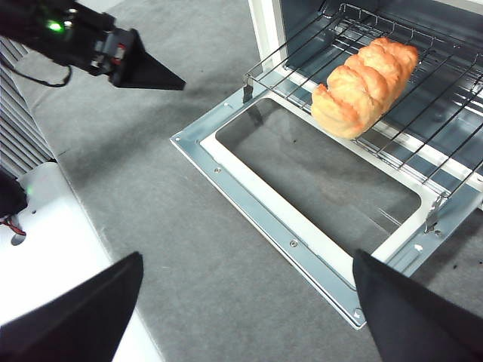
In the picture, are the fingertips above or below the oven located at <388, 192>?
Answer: below
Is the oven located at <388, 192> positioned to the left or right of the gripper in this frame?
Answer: right
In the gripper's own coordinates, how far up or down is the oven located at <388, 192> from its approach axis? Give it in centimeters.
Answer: 7.2 down
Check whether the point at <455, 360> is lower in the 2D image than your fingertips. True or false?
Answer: true
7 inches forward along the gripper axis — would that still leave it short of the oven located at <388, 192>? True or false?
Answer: true
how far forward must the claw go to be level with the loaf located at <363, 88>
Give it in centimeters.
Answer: 19.3
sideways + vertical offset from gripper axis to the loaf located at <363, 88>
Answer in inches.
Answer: 3.8 to the right and 1.6 up
